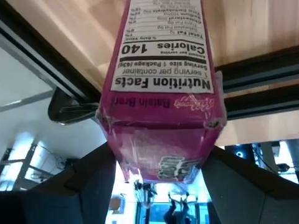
farther from camera: the point at 50,94 than the pink Raisin Bran carton seen at 160,93? Reply YES or NO.
=> YES
farther from camera: the point at 60,46 than the point at 76,184? Reply YES or NO.
=> YES
farther from camera: the point at 7,146 than the point at 25,107? Reply YES or NO.
=> YES
farther from camera: the point at 32,167 than the point at 165,33? Reply YES or NO.
=> YES
Roughly how far is the point at 165,33 from the pink Raisin Bran carton seen at 160,93 in the actual scene?
=> Just about 3.0 cm.
How far is the point at 50,94 from the point at 60,46?
=> Somewhere around 160.3 cm.
